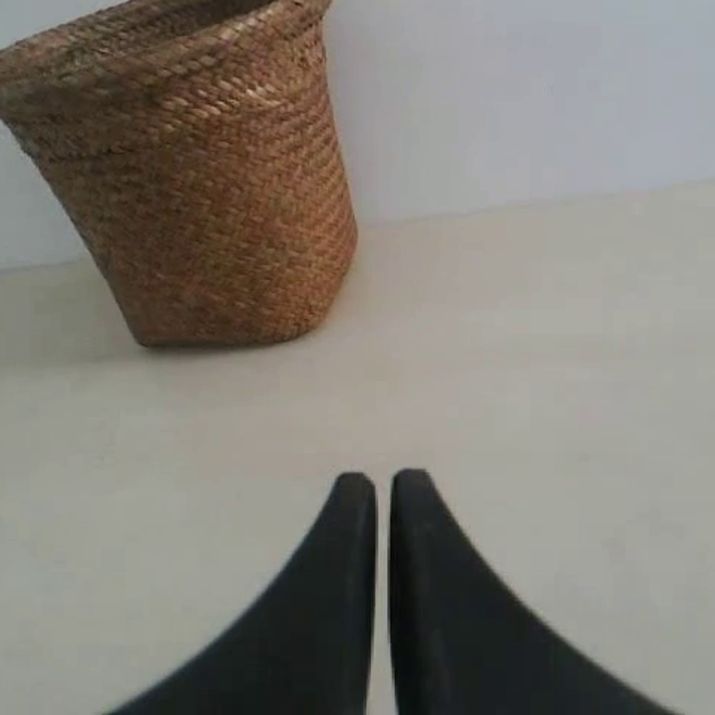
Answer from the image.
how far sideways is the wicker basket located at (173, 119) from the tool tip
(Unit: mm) 122 millimetres to the left, roughly.
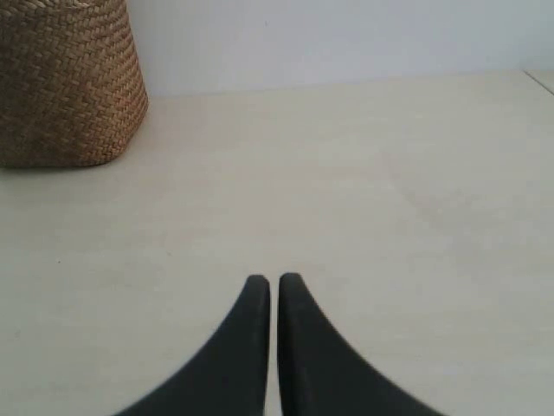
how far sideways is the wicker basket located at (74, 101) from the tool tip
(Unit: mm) 216 millimetres to the left, roughly.
